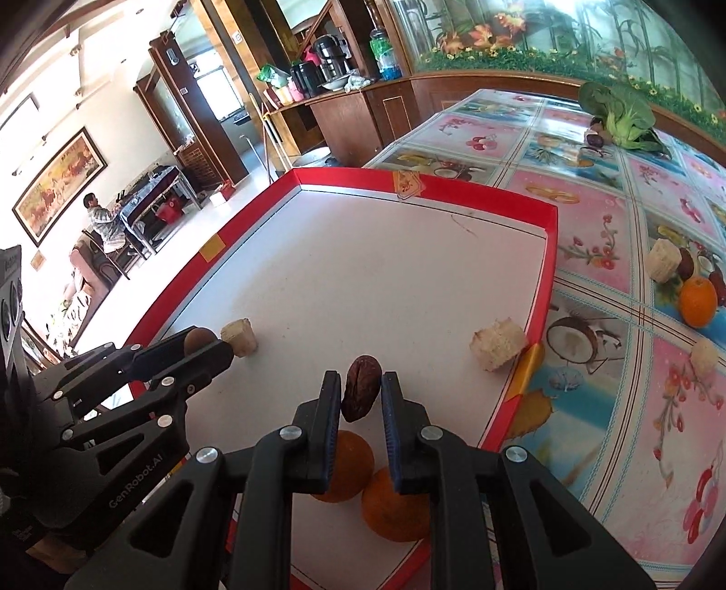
Prompt: In terms of distance from the camera, does the spot at pixel column 550, row 191 exceed the spot at pixel column 461, row 470? Answer yes or no.
Response: yes

Prompt: More than 230mm between the camera and the pale chunk at pixel column 241, row 337? Answer yes or no.
Response: no

Prompt: Let me know the depth of the dark wrinkled date at pixel column 361, row 394. (Unit: mm)
Response: 113mm

Prompt: Which one is closer to the lens, the spot at pixel column 420, row 372 or the spot at pixel column 338, row 151, in this image?
Response: the spot at pixel column 420, row 372

Prompt: The spot at pixel column 178, row 376 is less than 220mm from camera, true? Answer yes or no.
Response: yes

Prompt: depth check: the spot at pixel column 241, row 188 vs the spot at pixel column 266, row 246, which is farther
Response: the spot at pixel column 241, row 188

